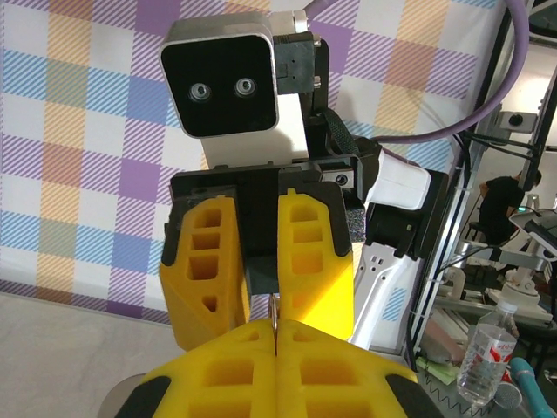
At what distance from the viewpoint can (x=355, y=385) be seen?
64 mm

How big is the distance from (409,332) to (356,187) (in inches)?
29.59

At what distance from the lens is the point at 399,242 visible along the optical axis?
48.1 cm

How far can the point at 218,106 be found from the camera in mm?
144

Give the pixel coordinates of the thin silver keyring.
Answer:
(275,313)

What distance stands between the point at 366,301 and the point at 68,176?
0.69 meters

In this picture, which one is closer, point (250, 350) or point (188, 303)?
point (250, 350)

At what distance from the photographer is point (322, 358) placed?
72mm

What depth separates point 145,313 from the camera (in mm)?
837

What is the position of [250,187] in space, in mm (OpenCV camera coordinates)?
(-13, -10, 160)

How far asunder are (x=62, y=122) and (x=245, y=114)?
761mm

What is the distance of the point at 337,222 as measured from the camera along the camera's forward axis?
0.13m

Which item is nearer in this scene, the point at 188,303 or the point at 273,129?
the point at 188,303

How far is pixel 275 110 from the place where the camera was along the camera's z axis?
0.487 ft

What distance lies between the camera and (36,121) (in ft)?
2.41

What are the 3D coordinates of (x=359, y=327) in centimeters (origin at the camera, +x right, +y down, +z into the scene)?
(11.4, 16.7, 48.1)

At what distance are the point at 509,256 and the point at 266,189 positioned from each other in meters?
0.81

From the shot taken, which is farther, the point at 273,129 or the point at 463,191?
the point at 463,191
